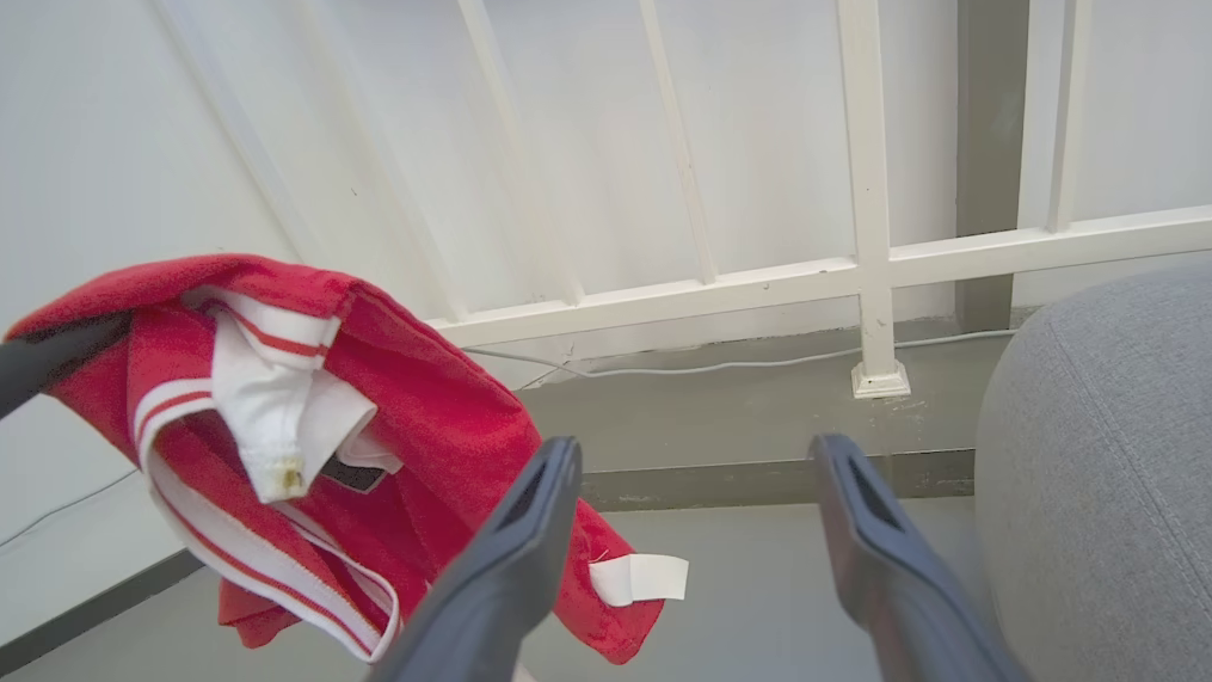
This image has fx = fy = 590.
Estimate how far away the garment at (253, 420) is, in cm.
18.4
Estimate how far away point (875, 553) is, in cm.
8.0
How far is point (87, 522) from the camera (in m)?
0.83
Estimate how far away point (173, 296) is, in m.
0.17
